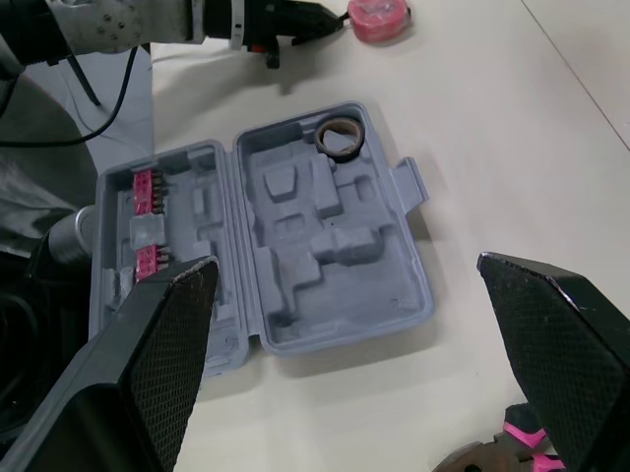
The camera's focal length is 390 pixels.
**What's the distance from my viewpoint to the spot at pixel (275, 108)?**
0.372 m

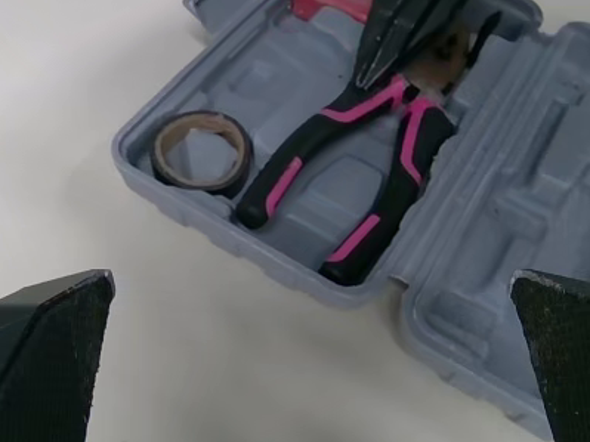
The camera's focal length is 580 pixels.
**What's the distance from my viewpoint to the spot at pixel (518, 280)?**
0.104 m

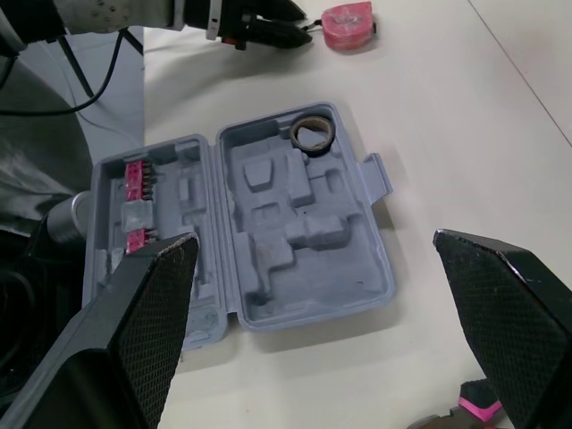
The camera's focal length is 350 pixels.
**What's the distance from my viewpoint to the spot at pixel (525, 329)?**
0.065 m

